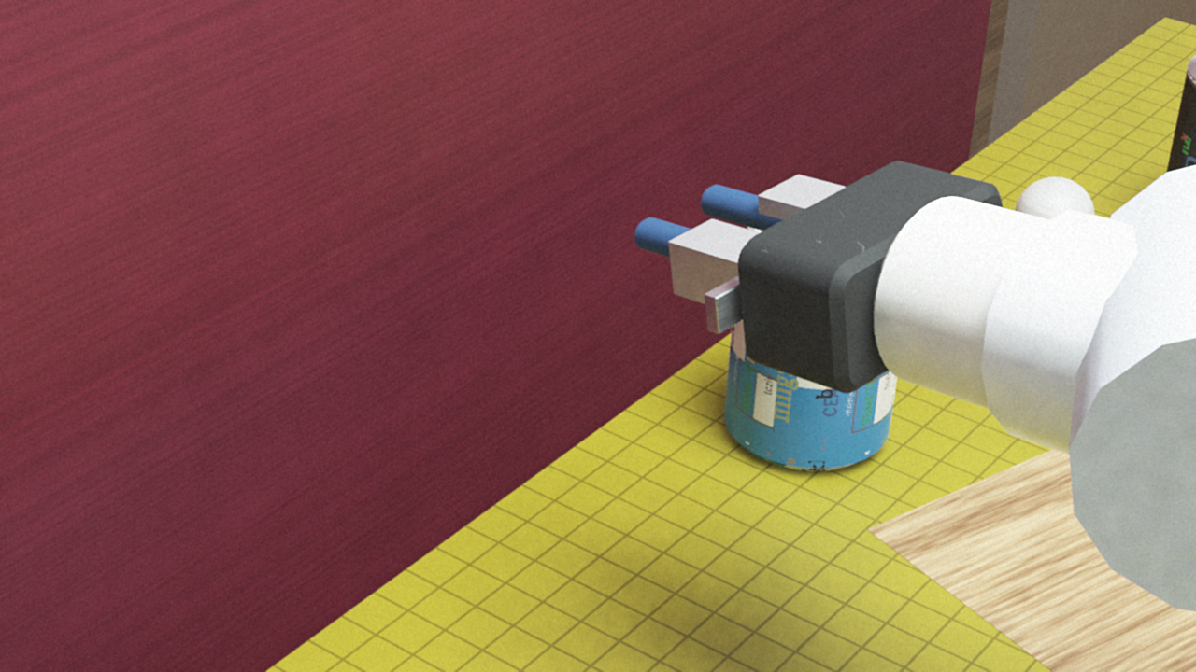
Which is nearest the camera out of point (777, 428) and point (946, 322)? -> point (946, 322)
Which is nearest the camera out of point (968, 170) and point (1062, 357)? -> point (1062, 357)
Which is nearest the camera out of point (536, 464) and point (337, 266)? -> point (337, 266)
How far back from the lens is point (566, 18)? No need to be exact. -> 1.08 metres
